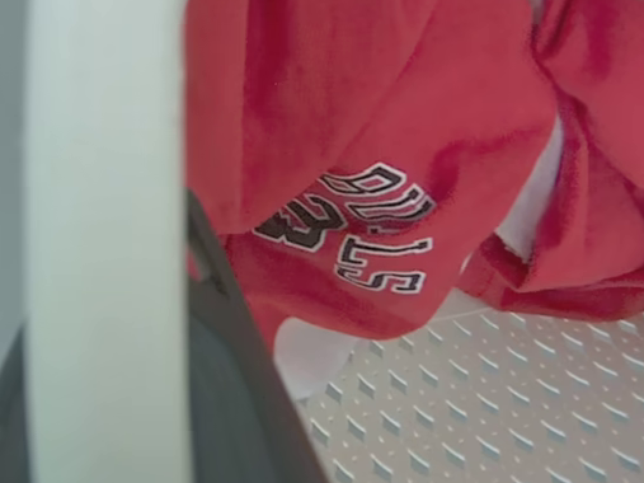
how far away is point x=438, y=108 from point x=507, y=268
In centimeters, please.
7.1 centimeters
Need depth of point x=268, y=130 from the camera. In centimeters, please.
12.6 centimeters
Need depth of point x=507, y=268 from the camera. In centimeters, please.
20.2 centimeters
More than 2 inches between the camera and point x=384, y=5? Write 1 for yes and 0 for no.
1
